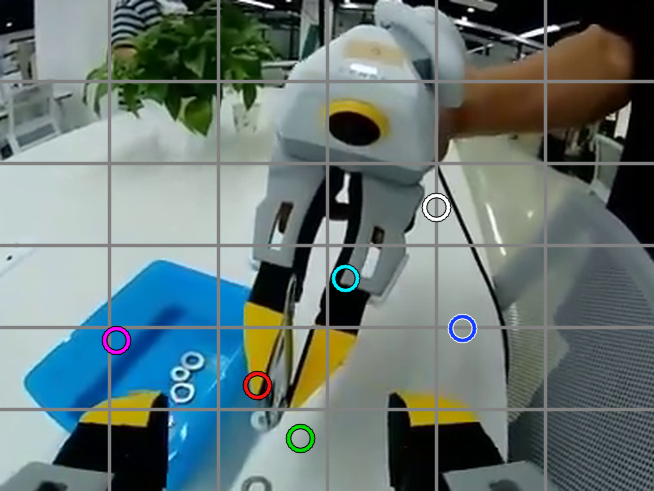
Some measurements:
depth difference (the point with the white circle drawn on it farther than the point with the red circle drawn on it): 40.9 cm
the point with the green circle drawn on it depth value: 21.0 cm
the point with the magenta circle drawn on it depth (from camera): 22.8 cm
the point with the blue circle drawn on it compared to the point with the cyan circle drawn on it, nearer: the point with the cyan circle drawn on it
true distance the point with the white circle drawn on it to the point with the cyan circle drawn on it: 44.6 cm
